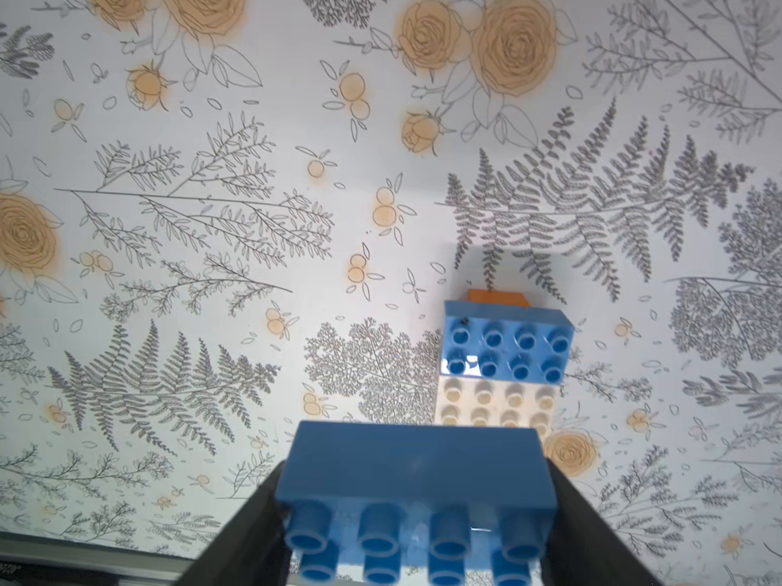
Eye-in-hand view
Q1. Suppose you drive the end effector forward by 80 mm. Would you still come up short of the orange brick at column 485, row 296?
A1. yes

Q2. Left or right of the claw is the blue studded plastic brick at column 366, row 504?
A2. left

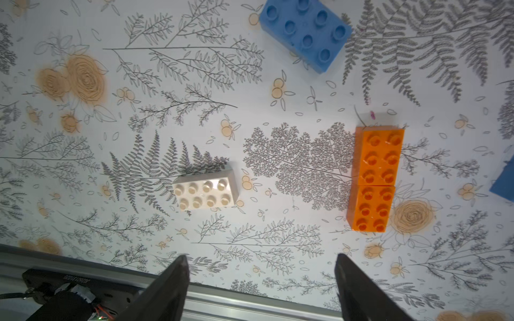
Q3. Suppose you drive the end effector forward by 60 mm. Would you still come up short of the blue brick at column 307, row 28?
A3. yes

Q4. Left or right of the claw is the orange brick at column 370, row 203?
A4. right

